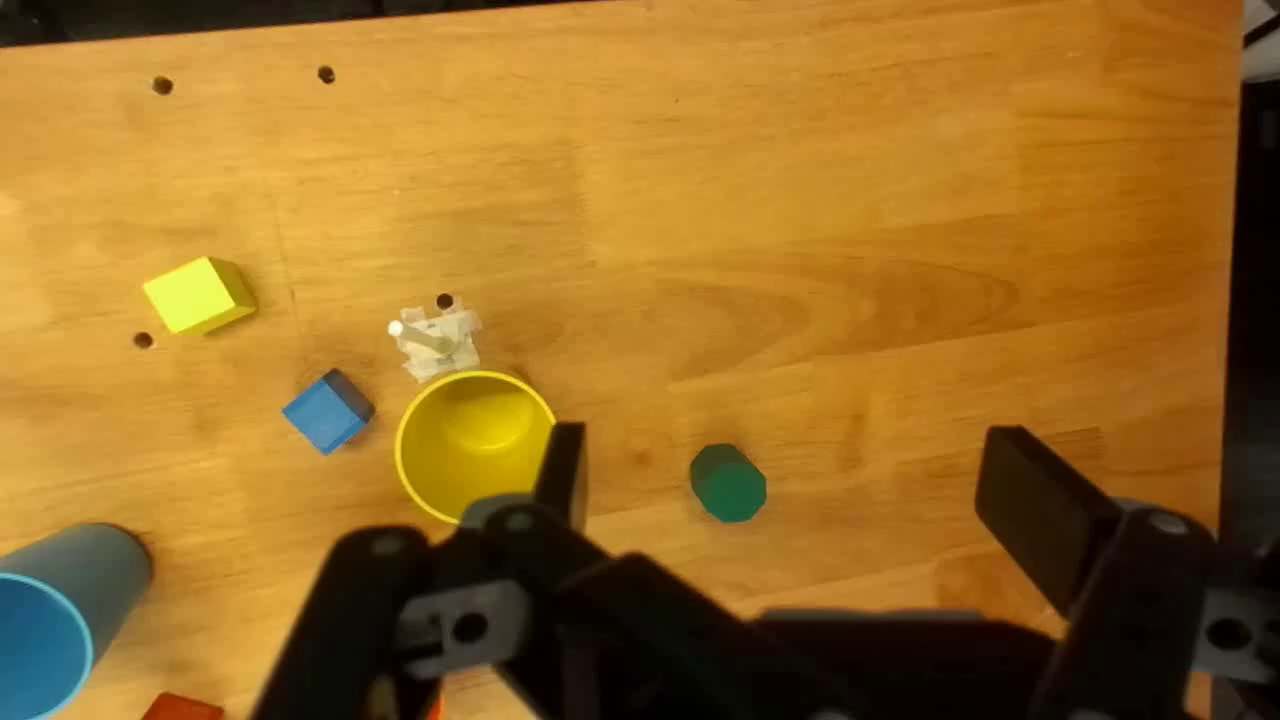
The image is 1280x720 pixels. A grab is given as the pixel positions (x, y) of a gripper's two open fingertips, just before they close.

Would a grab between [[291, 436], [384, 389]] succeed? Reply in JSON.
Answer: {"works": true}

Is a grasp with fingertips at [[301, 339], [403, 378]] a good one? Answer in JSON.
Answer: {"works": false, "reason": "slips"}

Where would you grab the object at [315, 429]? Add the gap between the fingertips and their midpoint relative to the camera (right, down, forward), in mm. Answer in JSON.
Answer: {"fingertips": [[281, 391], [382, 428]], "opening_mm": 57, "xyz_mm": [-174, 26, 412]}

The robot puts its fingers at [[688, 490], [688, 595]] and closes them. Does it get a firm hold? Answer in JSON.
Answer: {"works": false, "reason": "finger_hits_object"}

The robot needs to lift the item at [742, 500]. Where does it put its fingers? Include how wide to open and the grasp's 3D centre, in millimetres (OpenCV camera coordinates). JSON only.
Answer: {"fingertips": [[683, 504], [759, 444]], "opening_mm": 60, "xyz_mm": [49, 68, 454]}

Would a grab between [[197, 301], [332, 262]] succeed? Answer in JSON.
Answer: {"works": false, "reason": "finger_hits_object"}

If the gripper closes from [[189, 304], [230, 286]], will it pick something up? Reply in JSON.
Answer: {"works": false, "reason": "too_narrow"}

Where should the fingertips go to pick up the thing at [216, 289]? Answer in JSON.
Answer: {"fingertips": [[143, 318], [275, 268]]}

